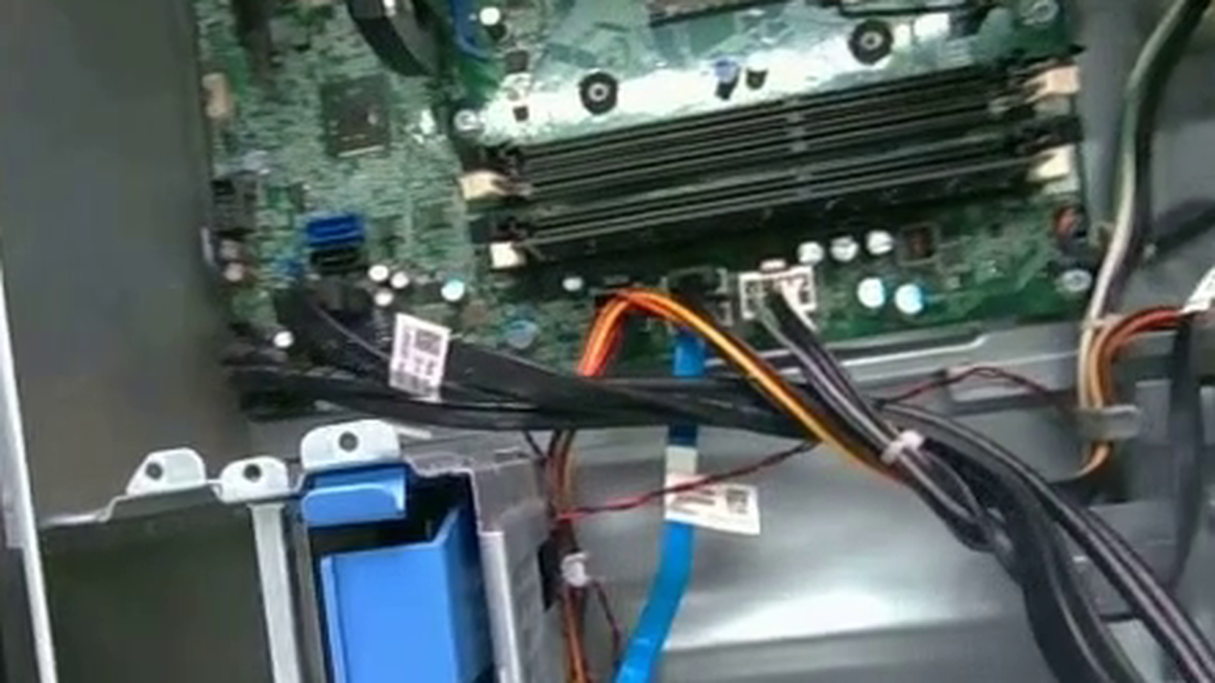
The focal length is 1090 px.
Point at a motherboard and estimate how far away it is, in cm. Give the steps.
Location: (544, 58)
Opposite edges: (204, 85), (1076, 85)
Size in the image = 1076 − 204 = 872 px
Physical size ≈ 24.3 cm
Distance = focal length × physical size ÷ size in the image = 1090 × 24.3 ÷ 872 = 30.4 cm
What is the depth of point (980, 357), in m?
0.302
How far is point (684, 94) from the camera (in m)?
0.308
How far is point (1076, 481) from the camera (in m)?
0.264
